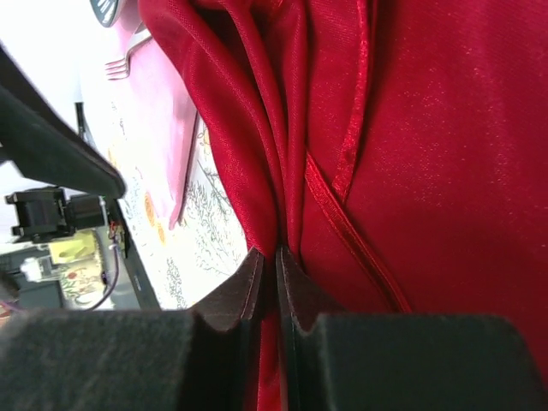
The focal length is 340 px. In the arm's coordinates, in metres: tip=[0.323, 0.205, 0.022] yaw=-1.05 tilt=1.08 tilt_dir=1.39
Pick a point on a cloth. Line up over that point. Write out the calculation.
Cloth: pixel (379, 128)
Spot straight below the gripper: (289, 247)
Error right in the image ≈ 0.047 m
Error up in the image ≈ 0.055 m
Image right, in the arm's axes = (cos(yaw), sin(yaw)) = (cos(-1.05), sin(-1.05)) = (0.498, -0.867)
Image up, in the arm's axes = (-sin(yaw), cos(yaw)) = (0.867, 0.498)
Move = error right * image right + error up * image up = 0.047 * (0.498, -0.867) + 0.055 * (0.867, 0.498) = (0.071, -0.013) m
Target = tip + move = (0.323, 0.205) + (0.071, -0.013) = (0.394, 0.192) m
Length of the move = sqrt(0.071^2 + (-0.013)^2) = 0.072 m
Lined up before the move (within 0.02 m)? 0.072 >= 0.02, so no
